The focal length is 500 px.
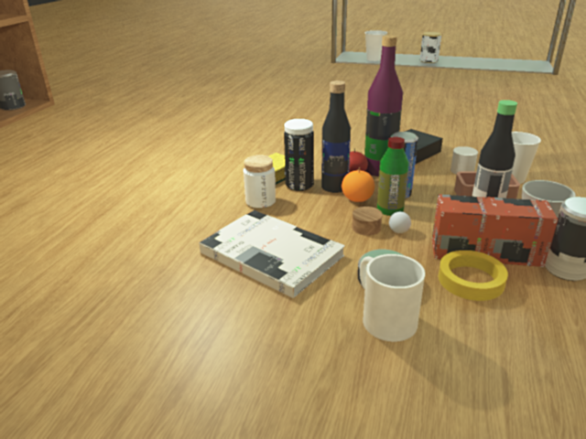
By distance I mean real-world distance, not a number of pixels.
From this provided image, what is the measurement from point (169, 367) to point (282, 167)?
57.1cm

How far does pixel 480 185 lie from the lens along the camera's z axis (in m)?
0.93

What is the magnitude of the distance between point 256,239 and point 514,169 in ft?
1.95

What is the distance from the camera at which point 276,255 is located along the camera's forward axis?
846 millimetres

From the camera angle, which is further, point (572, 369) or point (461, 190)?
point (461, 190)

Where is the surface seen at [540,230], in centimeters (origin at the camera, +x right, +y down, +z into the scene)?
(39.8, 1.7, 80.5)

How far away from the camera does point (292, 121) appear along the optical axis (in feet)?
3.47

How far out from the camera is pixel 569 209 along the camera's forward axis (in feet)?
2.50

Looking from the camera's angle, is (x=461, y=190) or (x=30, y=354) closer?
(x=30, y=354)

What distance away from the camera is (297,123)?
3.434ft

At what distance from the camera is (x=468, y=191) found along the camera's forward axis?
102.1 centimetres

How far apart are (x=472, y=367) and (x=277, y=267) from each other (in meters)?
0.33

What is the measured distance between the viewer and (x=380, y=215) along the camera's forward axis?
36.89 inches

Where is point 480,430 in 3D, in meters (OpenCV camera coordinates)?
(0.214, 0.241, 0.573)

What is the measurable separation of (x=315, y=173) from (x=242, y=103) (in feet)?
1.92

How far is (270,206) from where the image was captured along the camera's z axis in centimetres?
103.9

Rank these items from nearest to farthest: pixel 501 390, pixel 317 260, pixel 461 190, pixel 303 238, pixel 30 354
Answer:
pixel 501 390, pixel 30 354, pixel 317 260, pixel 303 238, pixel 461 190
